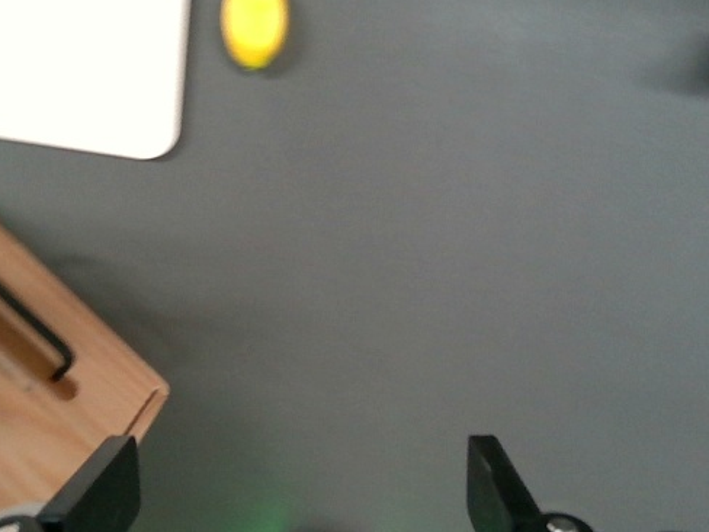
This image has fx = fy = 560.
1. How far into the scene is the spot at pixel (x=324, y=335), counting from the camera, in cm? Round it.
I'd estimate 64 centimetres.
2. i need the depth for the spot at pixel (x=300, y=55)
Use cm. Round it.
Maybe 55 centimetres.
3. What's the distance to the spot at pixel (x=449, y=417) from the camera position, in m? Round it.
About 0.67 metres.
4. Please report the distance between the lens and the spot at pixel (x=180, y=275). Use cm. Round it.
It's roughly 61 centimetres from the lens.
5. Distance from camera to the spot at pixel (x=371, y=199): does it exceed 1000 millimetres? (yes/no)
No
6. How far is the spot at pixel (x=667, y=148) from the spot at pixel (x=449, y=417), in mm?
Best guess: 377 millimetres.
